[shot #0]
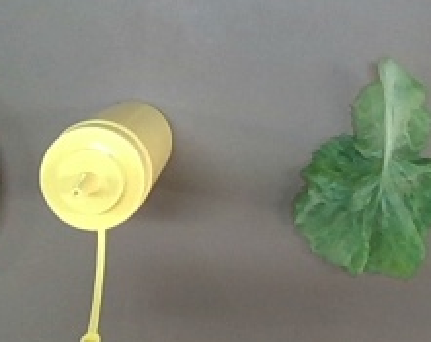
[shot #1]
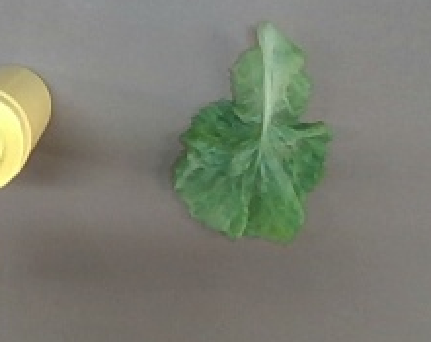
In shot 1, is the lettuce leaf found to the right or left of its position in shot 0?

left

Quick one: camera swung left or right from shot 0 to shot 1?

right

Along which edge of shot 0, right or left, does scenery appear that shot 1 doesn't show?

left

